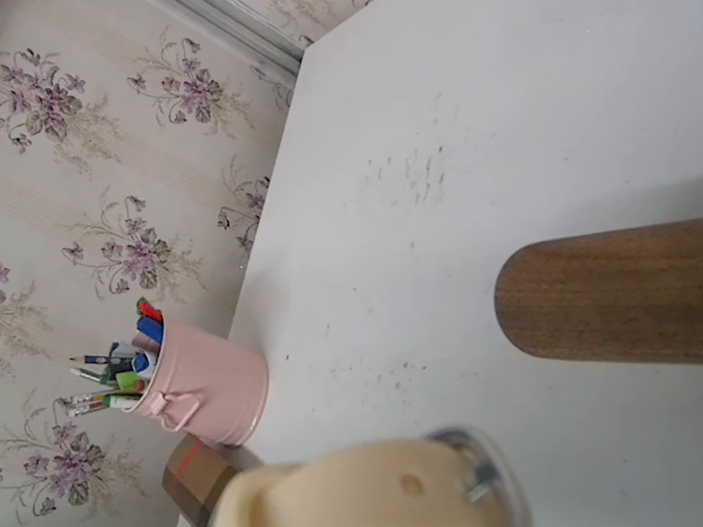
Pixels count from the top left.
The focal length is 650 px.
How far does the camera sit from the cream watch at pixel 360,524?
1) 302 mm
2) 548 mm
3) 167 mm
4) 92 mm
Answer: 4)
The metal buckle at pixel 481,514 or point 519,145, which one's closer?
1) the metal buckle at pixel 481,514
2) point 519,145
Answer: 1)
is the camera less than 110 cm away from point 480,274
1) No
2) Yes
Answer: 2)
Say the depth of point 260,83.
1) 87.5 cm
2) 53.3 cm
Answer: 1)
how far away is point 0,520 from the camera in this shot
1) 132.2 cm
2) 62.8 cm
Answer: 2)
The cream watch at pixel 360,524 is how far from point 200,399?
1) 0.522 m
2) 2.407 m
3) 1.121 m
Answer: 1)
